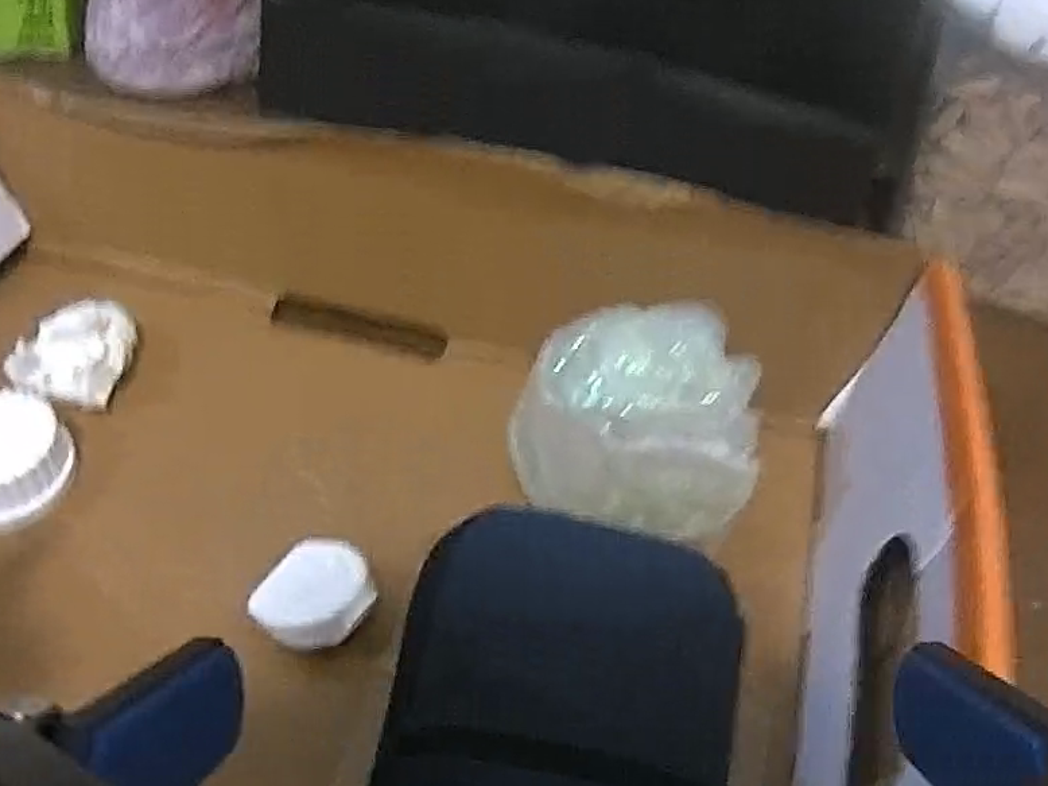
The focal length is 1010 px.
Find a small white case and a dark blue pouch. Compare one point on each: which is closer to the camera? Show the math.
Small white case: pixel (311, 595), depth ≈ 22.4 cm
Dark blue pouch: pixel (565, 693), depth ≈ 19.2 cm
Depths: 19.2 < 22.4
Closer to the camera: dark blue pouch
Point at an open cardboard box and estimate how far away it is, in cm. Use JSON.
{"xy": [329, 383], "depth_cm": 29.4}
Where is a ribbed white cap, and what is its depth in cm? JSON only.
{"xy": [2, 460], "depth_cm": 23.6}
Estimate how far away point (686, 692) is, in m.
0.199
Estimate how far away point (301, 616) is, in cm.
22.0
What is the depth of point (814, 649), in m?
0.237
